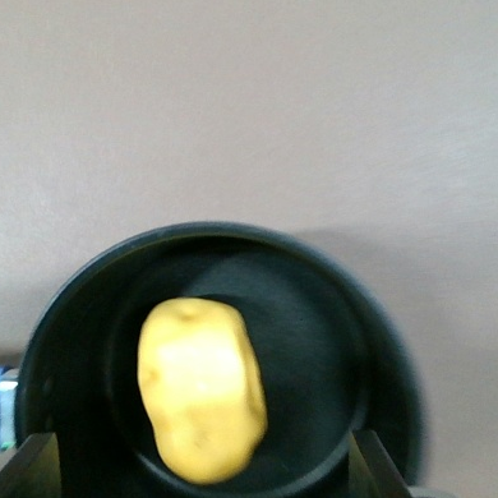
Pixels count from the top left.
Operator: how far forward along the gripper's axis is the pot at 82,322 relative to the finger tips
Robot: about 3.1in
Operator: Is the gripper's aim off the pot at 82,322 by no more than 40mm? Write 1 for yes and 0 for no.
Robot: 0
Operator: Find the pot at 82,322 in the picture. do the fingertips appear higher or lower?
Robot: lower
